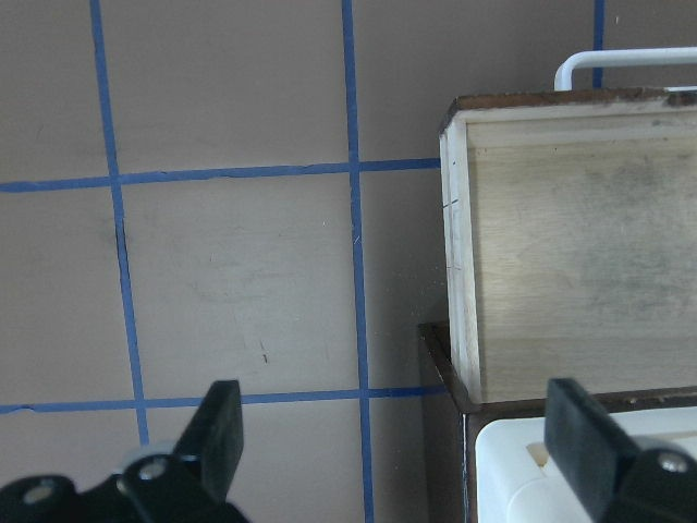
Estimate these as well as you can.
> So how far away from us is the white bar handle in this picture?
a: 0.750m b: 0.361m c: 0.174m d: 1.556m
b: 0.361m
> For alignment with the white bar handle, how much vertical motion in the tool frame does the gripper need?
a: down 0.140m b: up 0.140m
b: up 0.140m
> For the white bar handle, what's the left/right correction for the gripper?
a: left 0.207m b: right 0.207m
b: right 0.207m
